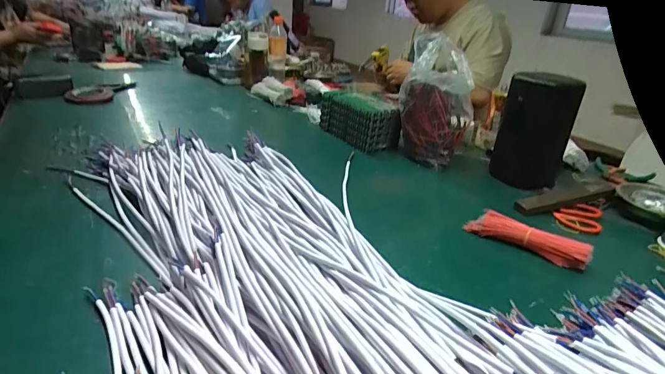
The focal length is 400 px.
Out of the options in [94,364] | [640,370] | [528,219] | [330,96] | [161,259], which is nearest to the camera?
[640,370]

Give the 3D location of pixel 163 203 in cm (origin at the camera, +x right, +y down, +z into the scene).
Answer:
(-23.8, 2.3, 56.8)

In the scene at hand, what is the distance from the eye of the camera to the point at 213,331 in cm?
36.9

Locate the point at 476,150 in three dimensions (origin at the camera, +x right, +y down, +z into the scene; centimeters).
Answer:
(34.0, -8.6, 95.3)

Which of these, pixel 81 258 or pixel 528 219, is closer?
pixel 81 258

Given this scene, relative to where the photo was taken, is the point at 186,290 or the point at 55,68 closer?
the point at 186,290

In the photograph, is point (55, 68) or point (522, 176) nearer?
point (522, 176)

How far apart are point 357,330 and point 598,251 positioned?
47.4cm

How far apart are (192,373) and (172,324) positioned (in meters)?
0.062

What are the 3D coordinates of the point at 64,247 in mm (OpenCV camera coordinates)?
(-351, 79, 528)

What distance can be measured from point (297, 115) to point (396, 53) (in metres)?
0.467

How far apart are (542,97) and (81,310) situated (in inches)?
30.05

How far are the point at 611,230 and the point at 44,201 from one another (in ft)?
2.995

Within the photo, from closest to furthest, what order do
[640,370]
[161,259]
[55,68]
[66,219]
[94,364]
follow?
[640,370] < [94,364] < [161,259] < [66,219] < [55,68]

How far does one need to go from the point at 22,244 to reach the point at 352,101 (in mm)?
714

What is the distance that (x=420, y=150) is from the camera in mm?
862

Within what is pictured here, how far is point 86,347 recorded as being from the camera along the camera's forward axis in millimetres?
379

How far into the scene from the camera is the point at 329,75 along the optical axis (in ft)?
5.610

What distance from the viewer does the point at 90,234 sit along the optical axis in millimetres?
551

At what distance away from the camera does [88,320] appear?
1.337 feet

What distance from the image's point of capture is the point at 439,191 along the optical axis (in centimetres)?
81.6

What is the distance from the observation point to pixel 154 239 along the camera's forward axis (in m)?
0.532

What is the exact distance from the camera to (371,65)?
5.079 ft
